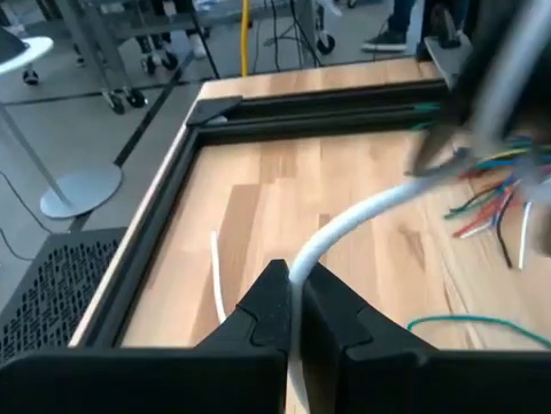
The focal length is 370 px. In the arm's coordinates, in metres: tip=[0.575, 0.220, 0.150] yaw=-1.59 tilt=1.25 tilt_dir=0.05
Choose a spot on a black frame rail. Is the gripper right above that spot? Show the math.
Black frame rail: pixel (176, 173)
Where the gripper would land: below the picture
Gap right in the picture: about -0.118 m
Gap up in the picture: about 0.247 m
Picture right, in the arm's axes = (cos(yaw), sin(yaw)) = (cos(-1.59), sin(-1.59)) = (-0.019, -1.000)
Picture up, in the arm's axes = (-sin(yaw), cos(yaw)) = (1.000, -0.019)
Move = gap right * picture right + gap up * picture up = -0.118 * (-0.019, -1.000) + 0.247 * (1.000, -0.019) = (0.249, 0.113) m
Target = tip + move = (0.575, 0.220) + (0.249, 0.113) = (0.824, 0.333) m
Length of the move = sqrt(0.249^2 + 0.113^2) = 0.273 m
Lined up (within 0.02 m)? 0.273 >= 0.02, so no
